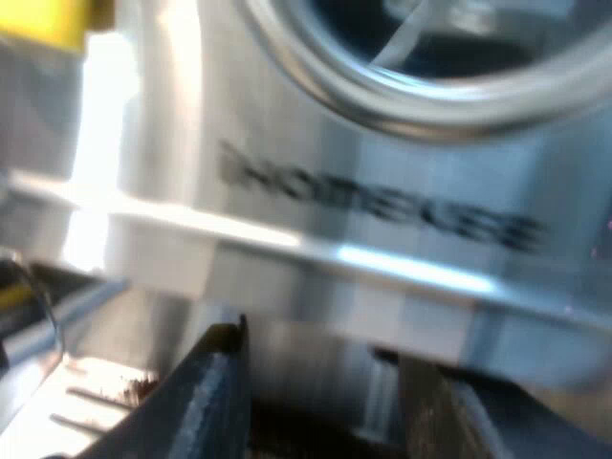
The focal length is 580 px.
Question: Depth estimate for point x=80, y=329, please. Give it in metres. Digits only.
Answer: 0.282

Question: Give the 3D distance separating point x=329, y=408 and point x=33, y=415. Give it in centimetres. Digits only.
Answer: 13.1

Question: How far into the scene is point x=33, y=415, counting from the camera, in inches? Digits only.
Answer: 10.3

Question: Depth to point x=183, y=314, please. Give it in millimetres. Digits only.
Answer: 268

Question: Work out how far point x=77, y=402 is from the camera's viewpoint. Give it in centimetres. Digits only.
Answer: 26.9

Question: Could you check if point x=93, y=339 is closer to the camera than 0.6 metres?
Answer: Yes.

